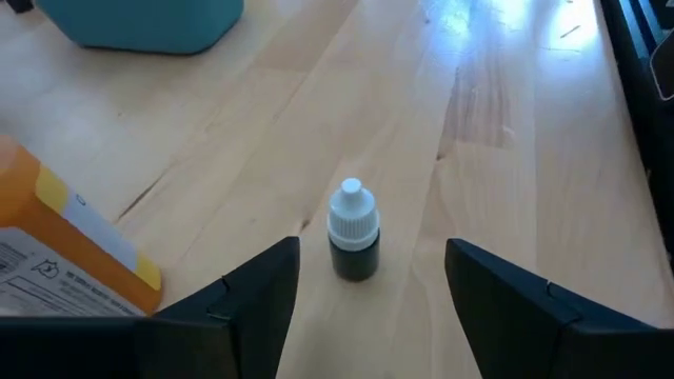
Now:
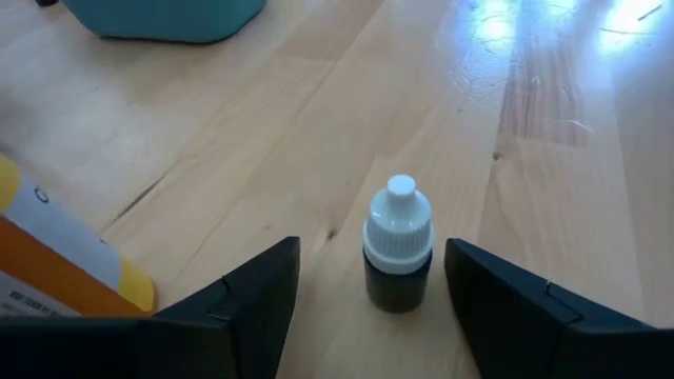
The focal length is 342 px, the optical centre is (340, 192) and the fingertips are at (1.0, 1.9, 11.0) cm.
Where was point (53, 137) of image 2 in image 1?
[50, 144]
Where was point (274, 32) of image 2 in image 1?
[251, 42]
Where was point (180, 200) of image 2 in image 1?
[177, 198]
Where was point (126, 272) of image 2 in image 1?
[141, 260]
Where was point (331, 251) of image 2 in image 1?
[306, 237]
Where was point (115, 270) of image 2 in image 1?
[134, 257]
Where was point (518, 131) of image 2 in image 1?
[458, 135]
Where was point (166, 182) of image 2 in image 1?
[163, 183]
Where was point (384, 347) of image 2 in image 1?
[348, 310]
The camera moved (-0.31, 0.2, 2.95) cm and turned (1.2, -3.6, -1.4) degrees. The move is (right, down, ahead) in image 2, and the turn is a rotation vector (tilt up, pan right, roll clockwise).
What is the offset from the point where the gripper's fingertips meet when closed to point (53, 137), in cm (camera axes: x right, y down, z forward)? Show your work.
Same point in image 1: (50, 144)
Lens distortion: small
Corrected for the turn = (50, 144) rotated by (-1.2, 3.6, 1.4) degrees = (87, 147)
Disparity in x = 87 − 53 = 34 px
Pixels from centre = 87 − 340 = -253 px
Depth = (focal length × move right − pixels from centre × move ahead) / disparity = (342 × (-0.31) − (-253) × 2.95) / 34 = (-106.02 − (-746.35)) / 34 = 640.33 / 34 = 18.8 cm
Right of the camera ≈ -16.0 cm
Down from the camera ≈ -3.1 cm
Offset = (right, down, depth) − fingertips = (-16.0, -3.1, 18.8) − (1.0, 1.9, 11.0) = (-17.0, -5.0, 7.8) cm
Between the fingers? no
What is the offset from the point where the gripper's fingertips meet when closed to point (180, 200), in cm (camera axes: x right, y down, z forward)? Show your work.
Same point in image 1: (177, 198)
Lens distortion: small
Corrected for the turn = (177, 198) rotated by (-1.2, 3.6, 1.4) degrees = (202, 201)
Disparity in x = 202 − 180 = 22 px
Pixels from centre = 202 − 340 = -138 px
Depth = (focal length × move right − pixels from centre × move ahead) / disparity = (342 × (-0.31) − (-138) × 2.95) / 22 = (-106.02 − (-407.1)) / 22 = 301.08 / 22 = 13.7 cm
Right of the camera = (x − centre x) × depth / focal length = (180 − 340) × 13.7 / 342 = -6.4 cm
Down from the camera = (y − centre y) × depth / focal length = (200 − 192) × 13.7 / 342 = 0.3 cm
Offset = (right, down, depth) − fingertips = (-6.4, 0.3, 13.7) − (1.0, 1.9, 11.0) = (-7.4, -1.6, 2.7) cm
Between the fingers? no
